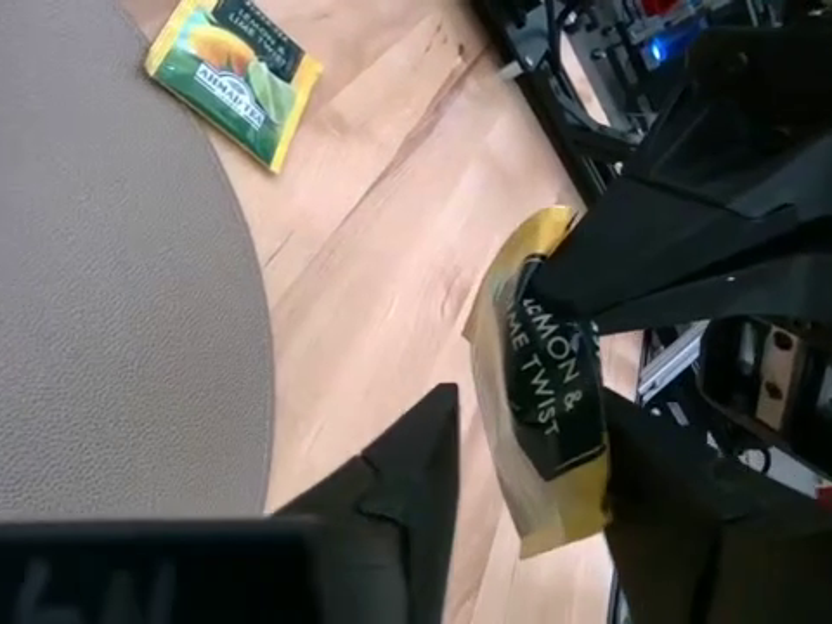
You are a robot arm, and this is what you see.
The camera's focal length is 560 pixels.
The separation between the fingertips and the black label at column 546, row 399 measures 1.4 centimetres.
